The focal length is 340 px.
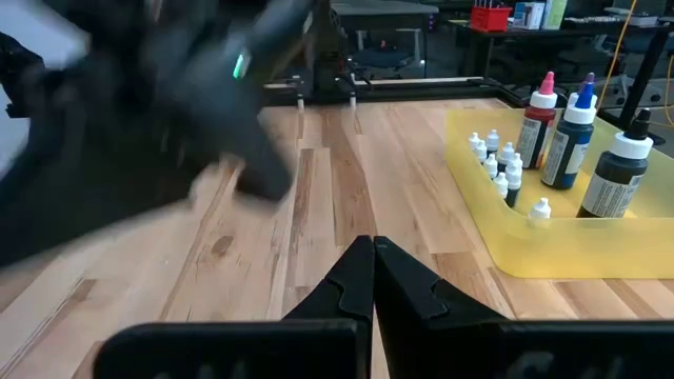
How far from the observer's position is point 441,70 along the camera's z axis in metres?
3.130

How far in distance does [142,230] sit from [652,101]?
4.074m

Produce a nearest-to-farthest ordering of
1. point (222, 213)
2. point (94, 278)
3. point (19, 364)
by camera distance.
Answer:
point (19, 364) < point (94, 278) < point (222, 213)

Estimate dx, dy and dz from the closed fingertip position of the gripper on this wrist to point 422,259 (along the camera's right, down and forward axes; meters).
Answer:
(0.064, 0.044, 0.206)

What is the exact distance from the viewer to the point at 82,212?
0.477 feet

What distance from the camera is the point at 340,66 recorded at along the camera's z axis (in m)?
0.703

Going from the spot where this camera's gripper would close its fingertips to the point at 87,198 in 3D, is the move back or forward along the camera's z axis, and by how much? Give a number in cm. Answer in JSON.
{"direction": "forward", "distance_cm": 3.5}

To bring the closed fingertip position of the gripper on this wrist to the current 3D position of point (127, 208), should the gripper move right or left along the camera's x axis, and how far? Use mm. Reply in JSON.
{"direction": "left", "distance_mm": 108}

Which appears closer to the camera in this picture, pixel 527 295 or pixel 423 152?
pixel 527 295

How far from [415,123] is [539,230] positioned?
382mm

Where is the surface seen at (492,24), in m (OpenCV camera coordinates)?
(0.980, -1.079, 2.218)

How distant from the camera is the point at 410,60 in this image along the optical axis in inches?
108.63

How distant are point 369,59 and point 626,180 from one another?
97.79 inches

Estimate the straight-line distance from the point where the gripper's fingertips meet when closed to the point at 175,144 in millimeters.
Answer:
100

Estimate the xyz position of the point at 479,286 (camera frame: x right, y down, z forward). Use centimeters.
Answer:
(11.5, 8.0, 28.5)

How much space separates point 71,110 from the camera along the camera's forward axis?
0.137 meters

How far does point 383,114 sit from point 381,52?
224.2 cm

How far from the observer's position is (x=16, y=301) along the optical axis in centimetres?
28.1

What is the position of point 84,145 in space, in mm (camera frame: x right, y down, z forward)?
(-103, -18, 136)

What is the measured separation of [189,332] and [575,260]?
0.319 m

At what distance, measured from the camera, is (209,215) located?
385 mm

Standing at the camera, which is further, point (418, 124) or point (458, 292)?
point (418, 124)

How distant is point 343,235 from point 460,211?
0.443ft

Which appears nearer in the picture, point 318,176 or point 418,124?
point 318,176

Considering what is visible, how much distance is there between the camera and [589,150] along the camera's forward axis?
1.442 feet

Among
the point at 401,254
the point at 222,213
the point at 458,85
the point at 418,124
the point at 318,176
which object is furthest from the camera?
the point at 458,85

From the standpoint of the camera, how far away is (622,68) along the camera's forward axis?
9.717 feet
